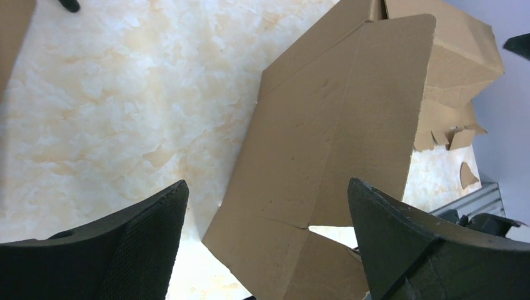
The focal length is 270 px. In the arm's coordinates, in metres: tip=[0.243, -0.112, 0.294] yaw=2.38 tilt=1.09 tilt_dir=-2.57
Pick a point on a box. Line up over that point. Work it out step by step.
Box: pixel (354, 84)
Where the gripper would land: (190, 192)
Offset right in the picture ≈ 0.078 m
Offset up in the picture ≈ 0.079 m
Picture right, in the arm's axes = (cos(yaw), sin(yaw)) = (cos(2.38), sin(2.38)) = (-0.724, 0.690)
Picture up, in the arm's axes = (-sin(yaw), cos(yaw)) = (-0.690, -0.724)
Move = offset right × picture right + offset up × picture up = 0.078 × (-0.724, 0.690) + 0.079 × (-0.690, -0.724) = (-0.111, -0.003) m
New position = tip + move = (0.243, -0.112) + (-0.111, -0.003) = (0.132, -0.115) m
Distance to move = √((-0.111)² + (-0.003)²) = 0.111 m
Lined up to begin with (within 0.02 m)? 0.111 ≥ 0.02, so no
